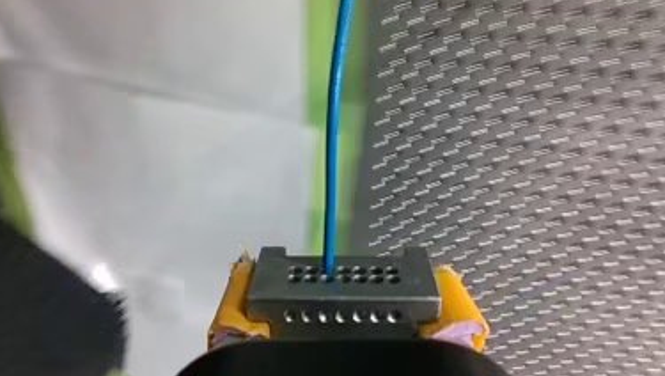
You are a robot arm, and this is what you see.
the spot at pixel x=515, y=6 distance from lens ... 15.0 inches
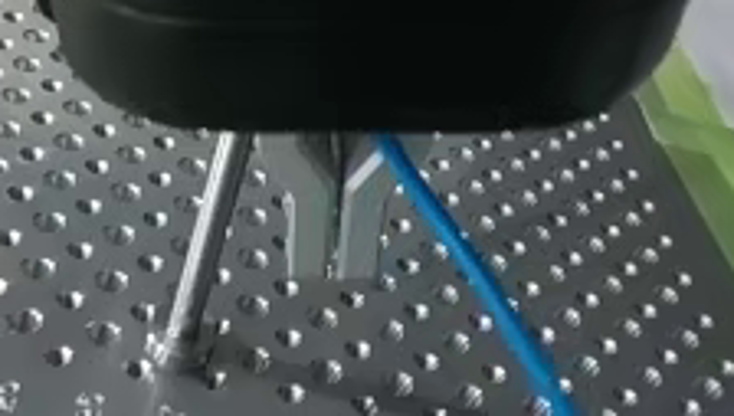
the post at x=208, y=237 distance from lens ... 9.1 inches
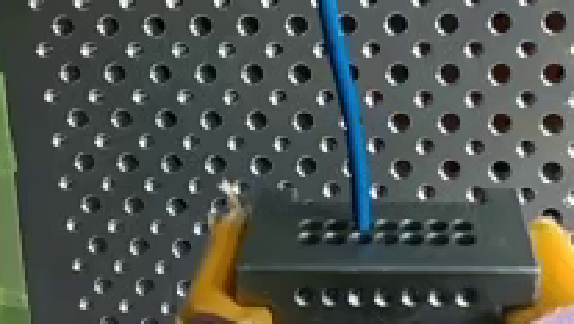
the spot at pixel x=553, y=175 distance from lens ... 12.9 inches
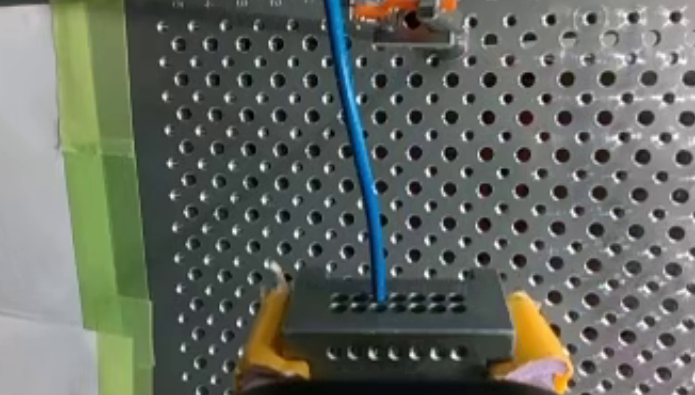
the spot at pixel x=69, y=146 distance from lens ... 16.5 inches
